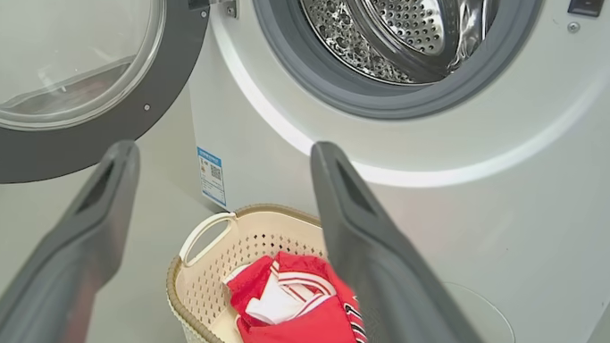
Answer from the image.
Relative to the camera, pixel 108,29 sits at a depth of 46.0 cm.
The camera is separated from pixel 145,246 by 75.4 cm.
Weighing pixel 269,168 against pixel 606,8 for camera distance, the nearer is pixel 606,8.
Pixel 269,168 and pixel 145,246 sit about 28.2 cm from each other.
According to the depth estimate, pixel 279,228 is 64.8 cm from the camera.
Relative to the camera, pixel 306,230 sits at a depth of 63.4 cm.
